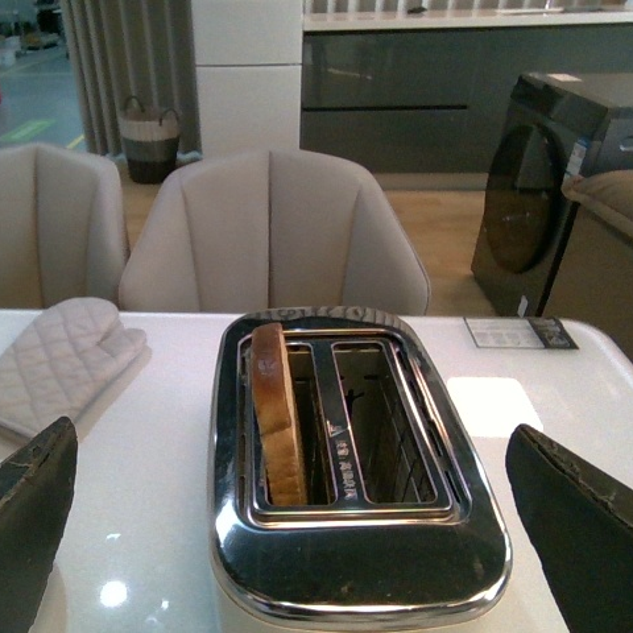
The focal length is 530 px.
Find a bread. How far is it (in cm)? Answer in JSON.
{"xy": [278, 410], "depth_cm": 28.2}
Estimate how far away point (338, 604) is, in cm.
22.6
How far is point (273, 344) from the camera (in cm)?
31.7
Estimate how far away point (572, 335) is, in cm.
71.7
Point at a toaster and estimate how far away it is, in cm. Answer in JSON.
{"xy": [354, 526], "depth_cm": 25.5}
